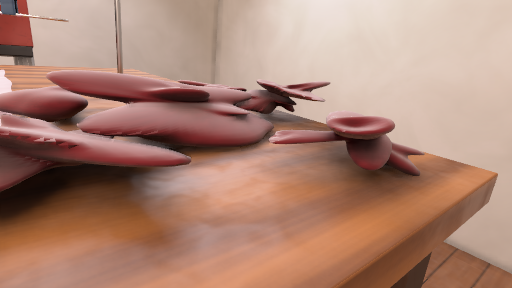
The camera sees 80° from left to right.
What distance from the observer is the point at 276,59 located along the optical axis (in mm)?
2289

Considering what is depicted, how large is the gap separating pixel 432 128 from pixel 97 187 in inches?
64.73

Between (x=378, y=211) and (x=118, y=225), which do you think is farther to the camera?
(x=378, y=211)

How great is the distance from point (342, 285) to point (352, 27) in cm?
187.7

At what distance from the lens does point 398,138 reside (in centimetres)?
165.7

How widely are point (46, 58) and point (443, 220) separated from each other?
2501 millimetres

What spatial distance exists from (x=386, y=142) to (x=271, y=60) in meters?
2.14

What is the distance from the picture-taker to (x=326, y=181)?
258mm

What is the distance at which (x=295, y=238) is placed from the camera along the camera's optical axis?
0.571 ft

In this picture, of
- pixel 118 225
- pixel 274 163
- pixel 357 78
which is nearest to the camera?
pixel 118 225

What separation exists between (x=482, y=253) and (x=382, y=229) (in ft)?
5.37

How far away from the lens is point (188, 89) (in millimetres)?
329

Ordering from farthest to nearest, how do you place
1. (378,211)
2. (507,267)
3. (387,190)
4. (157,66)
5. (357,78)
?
(157,66) > (357,78) > (507,267) > (387,190) > (378,211)

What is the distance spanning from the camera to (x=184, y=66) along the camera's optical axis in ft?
8.94

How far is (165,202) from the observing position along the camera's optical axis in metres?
0.20

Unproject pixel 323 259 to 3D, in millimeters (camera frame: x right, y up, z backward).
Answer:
(35, -60, -158)

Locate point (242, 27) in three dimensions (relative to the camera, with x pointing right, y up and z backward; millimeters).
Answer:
(-113, 974, -2546)

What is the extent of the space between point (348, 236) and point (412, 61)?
5.351 ft

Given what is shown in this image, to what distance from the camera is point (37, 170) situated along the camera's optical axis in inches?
7.24

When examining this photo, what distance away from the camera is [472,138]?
1.40 meters

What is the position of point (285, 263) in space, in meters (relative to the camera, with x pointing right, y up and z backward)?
(0.015, -0.060, -0.153)

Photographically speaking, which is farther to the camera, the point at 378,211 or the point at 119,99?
the point at 119,99

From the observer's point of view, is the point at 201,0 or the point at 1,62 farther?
the point at 201,0
